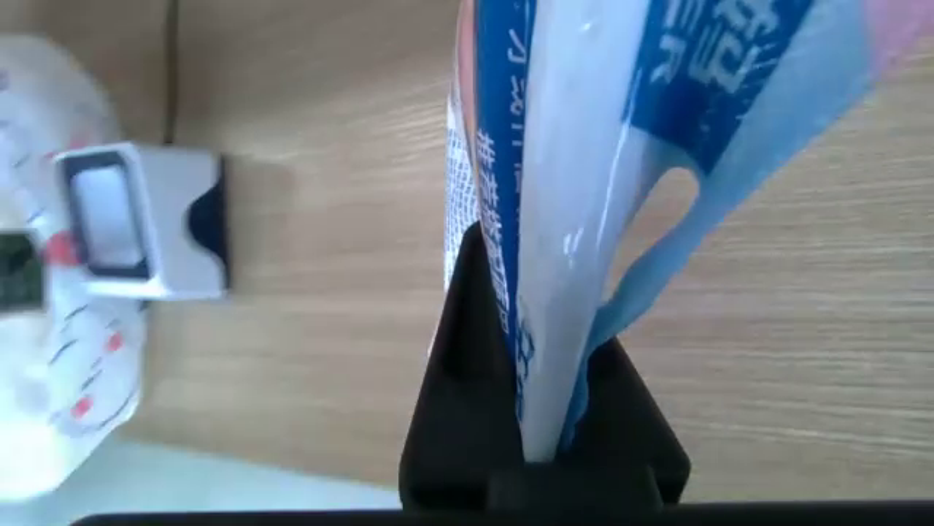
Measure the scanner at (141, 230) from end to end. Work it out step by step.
Physical size ≈ 10.6 cm
Edges: (138, 144), (145, 299)
Apparent size = √((145 − 138)² + (299 − 144)²) = 155 px
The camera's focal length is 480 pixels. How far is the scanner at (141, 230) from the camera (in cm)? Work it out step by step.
Distance from the camera = focal length × physical size ÷ apparent size = 480 × 10.6 ÷ 155 = 32.8 cm
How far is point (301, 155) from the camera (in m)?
0.344
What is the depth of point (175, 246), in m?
0.336
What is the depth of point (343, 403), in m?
0.335
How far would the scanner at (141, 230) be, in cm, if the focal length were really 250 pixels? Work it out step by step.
Distance from the camera = focal length × physical size ÷ apparent size = 250 × 10.6 ÷ 155 = 17.1 cm
